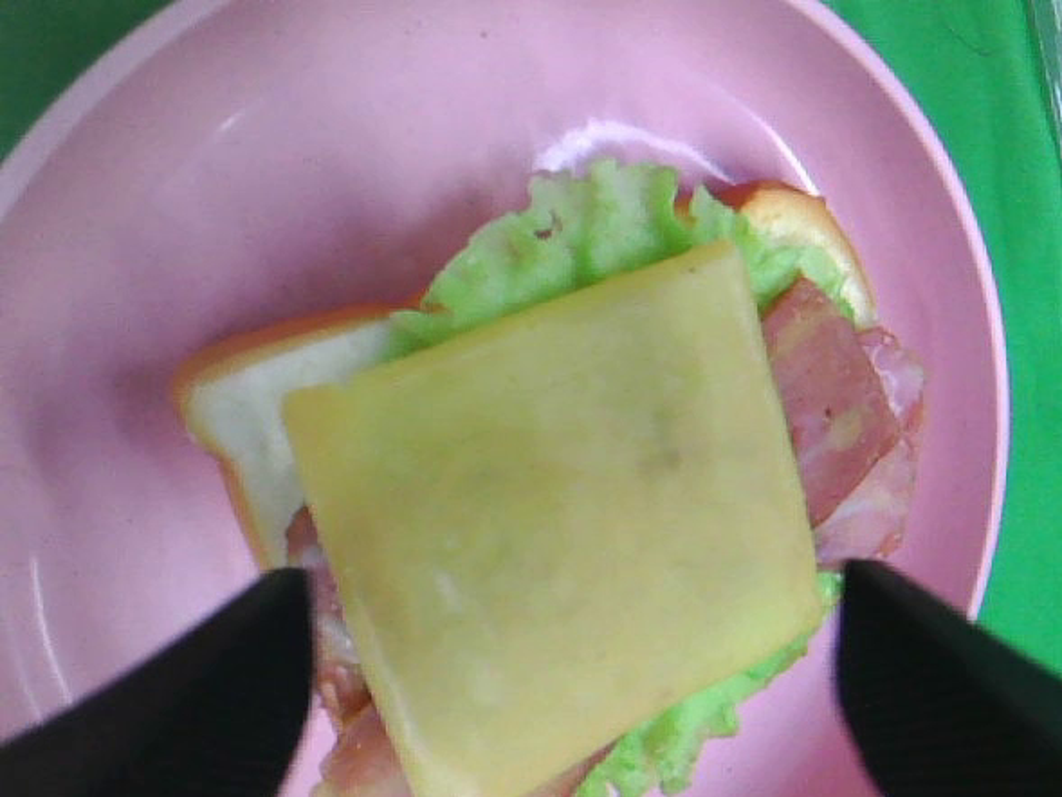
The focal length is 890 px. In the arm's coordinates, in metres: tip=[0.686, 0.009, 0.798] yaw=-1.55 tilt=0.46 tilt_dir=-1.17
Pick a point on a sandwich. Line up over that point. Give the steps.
Sandwich: pixel (574, 485)
Where the gripper would land: (506, 563)
Gap right in the picture ≈ 0.012 m
Gap up in the picture ≈ 0.011 m
Picture right, in the arm's axes = (cos(yaw), sin(yaw)) = (cos(-1.55), sin(-1.55)) = (0.021, -1.000)
Picture up, in the arm's axes = (-sin(yaw), cos(yaw)) = (1.000, 0.021)
Move = gap right × picture right + gap up × picture up = 0.012 × (0.021, -1.000) + 0.011 × (1.000, 0.021) = (0.011, -0.012) m
Target = tip + move = (0.686, 0.009) + (0.011, -0.012) = (0.697, -0.003) m
Length of the move = √(0.011² + (-0.012)²) = 0.016 m
Lined up to begin with (within 0.02 m)? 0.016 < 0.02, so yes
